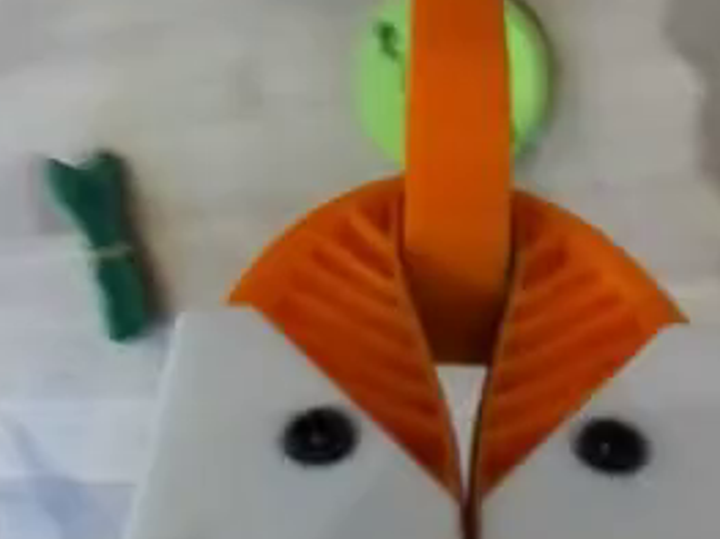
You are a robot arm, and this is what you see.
[request] What's the distance to the surface at (184, 214) from the camera position? [millimeters] Roughly is fine. Leave out the unit.
[reply] 530
[request] What's the distance to the surface at (47, 264) from the camera position? [millimeters] Roughly is fine. Leave out the unit.
[reply] 577
[request] What's the distance to the surface at (154, 362) from the camera position? [millimeters] Roughly is fine. Leave out the unit.
[reply] 555
[request] What's the distance to the surface at (266, 239) from the camera position? [millimeters] Roughly is fine. Leave out the unit.
[reply] 510
[request] What's the distance to the surface at (146, 47) from the camera position? [millimeters] Roughly is fine. Leave out the unit.
[reply] 522
[request] What's the distance to the surface at (36, 526) from the camera position? [millimeters] Roughly is fine. Leave out the unit.
[reply] 614
